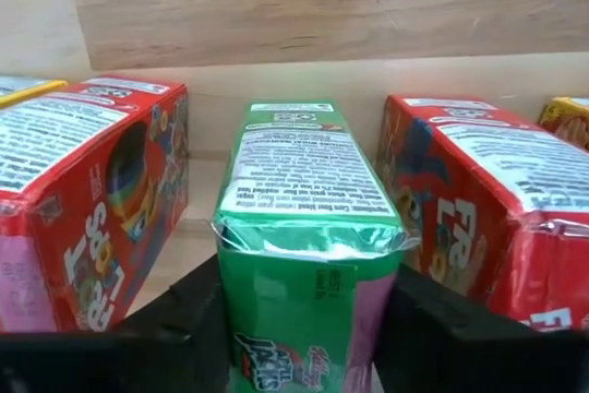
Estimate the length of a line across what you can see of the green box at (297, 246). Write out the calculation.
Real size ≈ 3.7 cm
Endpoints: (218, 246), (404, 246)
Size in pixels = 404 - 218 = 186 px
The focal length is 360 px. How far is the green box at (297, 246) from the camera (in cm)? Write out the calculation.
Distance = focal length × real size / size in pixels = 360 × 3.7 / 186 = 7.2 cm
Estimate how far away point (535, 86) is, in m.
0.17
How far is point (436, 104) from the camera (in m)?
0.16
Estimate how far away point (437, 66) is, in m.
0.17
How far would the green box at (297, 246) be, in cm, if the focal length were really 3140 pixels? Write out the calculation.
Distance = focal length × real size / size in pixels = 3140 × 3.7 / 186 = 62.5 cm
